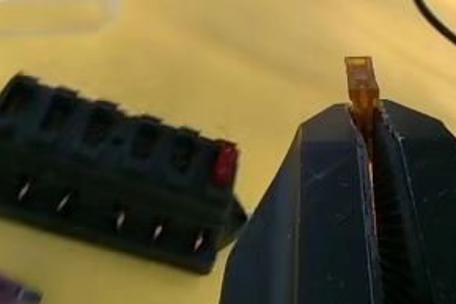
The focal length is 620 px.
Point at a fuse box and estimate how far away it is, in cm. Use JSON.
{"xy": [96, 170], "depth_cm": 20.7}
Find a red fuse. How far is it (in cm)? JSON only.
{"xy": [224, 161], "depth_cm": 22.5}
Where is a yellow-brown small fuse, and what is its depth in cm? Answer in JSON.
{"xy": [359, 82], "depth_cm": 9.9}
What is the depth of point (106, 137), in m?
0.220
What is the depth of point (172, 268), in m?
0.223
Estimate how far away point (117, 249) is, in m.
0.216
